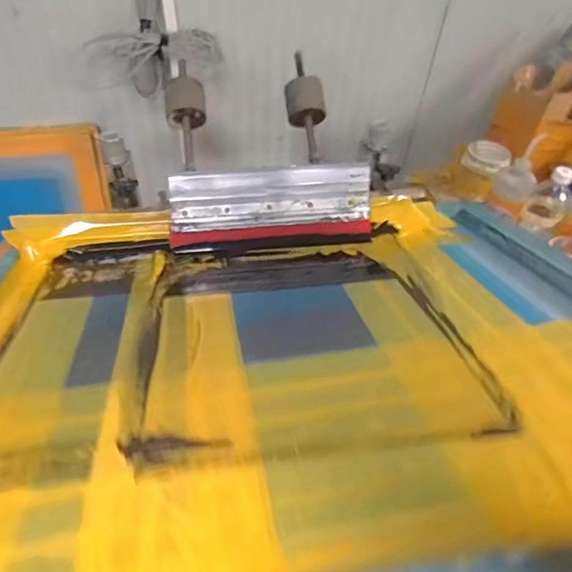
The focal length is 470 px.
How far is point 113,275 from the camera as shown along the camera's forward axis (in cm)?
73.7

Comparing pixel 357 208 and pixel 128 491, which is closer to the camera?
pixel 128 491

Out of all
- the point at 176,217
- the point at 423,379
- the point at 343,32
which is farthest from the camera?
the point at 343,32

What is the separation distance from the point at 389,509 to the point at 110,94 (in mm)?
1090

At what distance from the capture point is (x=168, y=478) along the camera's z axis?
0.387m

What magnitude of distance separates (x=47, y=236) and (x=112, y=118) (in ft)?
1.687

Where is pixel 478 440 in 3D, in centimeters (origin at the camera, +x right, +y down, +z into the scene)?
(17.2, 13.8, 42.0)

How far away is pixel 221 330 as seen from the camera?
1.898 feet

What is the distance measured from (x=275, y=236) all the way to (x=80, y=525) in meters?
0.548

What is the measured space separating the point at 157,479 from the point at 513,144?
1.011 m

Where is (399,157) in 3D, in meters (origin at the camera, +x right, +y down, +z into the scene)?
(0.330, -0.372, 1.365)

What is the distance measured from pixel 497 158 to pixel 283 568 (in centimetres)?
94.0

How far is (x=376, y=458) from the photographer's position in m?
0.401

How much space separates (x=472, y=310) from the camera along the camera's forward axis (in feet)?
1.994

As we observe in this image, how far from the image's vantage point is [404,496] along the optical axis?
369mm

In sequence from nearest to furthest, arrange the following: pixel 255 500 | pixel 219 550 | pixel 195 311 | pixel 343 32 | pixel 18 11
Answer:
pixel 219 550 < pixel 255 500 < pixel 195 311 < pixel 18 11 < pixel 343 32

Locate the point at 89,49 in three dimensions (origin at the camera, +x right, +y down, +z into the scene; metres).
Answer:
(-0.423, -0.509, 1.016)

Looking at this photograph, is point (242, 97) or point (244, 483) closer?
point (244, 483)

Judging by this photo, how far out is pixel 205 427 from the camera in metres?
0.434

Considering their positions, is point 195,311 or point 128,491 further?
point 195,311

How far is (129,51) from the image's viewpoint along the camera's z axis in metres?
1.009

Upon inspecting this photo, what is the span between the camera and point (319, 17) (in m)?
1.083

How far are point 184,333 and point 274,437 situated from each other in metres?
0.207
